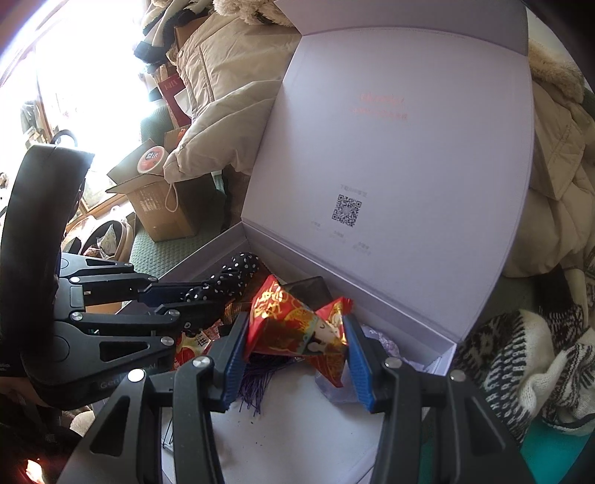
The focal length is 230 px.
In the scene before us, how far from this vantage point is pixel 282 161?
0.185m

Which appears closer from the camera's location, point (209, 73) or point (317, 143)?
point (317, 143)

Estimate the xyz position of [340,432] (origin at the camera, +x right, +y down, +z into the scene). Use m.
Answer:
(0.032, 0.124, 0.125)

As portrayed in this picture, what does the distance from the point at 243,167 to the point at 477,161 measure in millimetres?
202

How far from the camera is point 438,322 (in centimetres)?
11.8

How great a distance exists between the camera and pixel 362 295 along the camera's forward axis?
153 millimetres

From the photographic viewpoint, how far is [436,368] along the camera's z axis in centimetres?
11.5

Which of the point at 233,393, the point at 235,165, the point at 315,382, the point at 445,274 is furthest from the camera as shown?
the point at 235,165

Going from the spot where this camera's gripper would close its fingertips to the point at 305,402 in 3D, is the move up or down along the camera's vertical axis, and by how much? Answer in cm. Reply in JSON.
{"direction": "down", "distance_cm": 7.2}

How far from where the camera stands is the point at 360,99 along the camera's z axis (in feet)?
0.441

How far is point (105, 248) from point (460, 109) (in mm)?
714

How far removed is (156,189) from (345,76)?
0.251 m

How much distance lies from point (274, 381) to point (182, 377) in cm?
11.6

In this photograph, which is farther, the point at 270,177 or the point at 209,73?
the point at 209,73

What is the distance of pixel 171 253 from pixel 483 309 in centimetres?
34.9

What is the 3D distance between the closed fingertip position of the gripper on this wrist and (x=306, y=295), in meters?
0.036

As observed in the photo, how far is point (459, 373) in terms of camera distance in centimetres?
6.0

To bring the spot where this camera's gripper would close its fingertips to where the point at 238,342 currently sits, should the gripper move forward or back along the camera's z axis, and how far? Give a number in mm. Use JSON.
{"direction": "back", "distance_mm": 41}

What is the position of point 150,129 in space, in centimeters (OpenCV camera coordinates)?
(-60.2, -53.3, 69.9)

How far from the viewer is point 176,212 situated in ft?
0.909

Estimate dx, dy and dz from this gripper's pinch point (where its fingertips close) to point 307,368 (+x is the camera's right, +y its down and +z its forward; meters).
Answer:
(0.008, 0.051, 0.036)

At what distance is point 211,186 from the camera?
38.0cm

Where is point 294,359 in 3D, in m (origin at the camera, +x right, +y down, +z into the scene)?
(-0.001, 0.081, 0.169)

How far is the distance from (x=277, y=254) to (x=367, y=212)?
9.5cm

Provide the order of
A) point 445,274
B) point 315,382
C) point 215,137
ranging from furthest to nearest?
point 215,137, point 315,382, point 445,274

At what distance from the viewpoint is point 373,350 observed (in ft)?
0.268

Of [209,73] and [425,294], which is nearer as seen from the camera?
[425,294]
